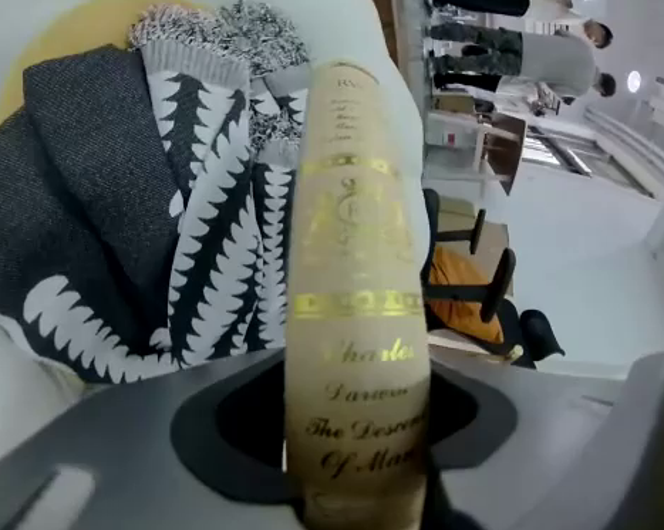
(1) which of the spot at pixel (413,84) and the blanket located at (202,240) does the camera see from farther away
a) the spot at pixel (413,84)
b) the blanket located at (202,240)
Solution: a) the spot at pixel (413,84)
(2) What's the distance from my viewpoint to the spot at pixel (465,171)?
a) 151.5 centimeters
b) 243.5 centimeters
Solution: a) 151.5 centimeters
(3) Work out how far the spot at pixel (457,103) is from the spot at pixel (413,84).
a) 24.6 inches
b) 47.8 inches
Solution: b) 47.8 inches
